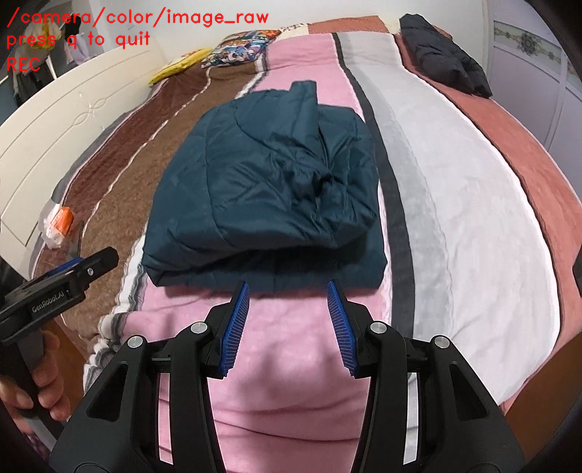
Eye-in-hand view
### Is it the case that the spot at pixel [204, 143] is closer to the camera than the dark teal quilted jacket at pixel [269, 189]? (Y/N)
N.

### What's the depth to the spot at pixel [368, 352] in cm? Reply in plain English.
From the lens, the spot at pixel [368, 352] is about 6.8 centimetres away.

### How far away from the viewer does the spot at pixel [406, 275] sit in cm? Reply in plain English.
In camera coordinates, the spot at pixel [406, 275] has a depth of 23.2 centimetres.

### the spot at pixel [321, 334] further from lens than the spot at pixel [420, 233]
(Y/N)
N.

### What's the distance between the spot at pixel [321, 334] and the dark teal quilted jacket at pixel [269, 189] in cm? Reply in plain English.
distance from the spot at pixel [321, 334] to the dark teal quilted jacket at pixel [269, 189] is roughly 14.9 centimetres

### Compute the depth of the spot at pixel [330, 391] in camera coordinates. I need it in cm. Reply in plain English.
From the viewpoint of this photo, the spot at pixel [330, 391] is 16.8 centimetres away.

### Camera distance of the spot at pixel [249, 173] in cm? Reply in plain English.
Measured from the camera, the spot at pixel [249, 173] is 20.1 centimetres away.

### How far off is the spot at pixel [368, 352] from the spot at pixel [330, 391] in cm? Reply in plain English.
Going straight from the spot at pixel [330, 391] to the spot at pixel [368, 352] covers 14.5 centimetres.

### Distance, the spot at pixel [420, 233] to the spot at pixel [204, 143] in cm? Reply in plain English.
From the spot at pixel [420, 233] to the spot at pixel [204, 143] it is 30.0 centimetres.

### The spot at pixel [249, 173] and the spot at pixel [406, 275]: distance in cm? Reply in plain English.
Taking depth into account, the spot at pixel [249, 173] and the spot at pixel [406, 275] are 20.5 centimetres apart.

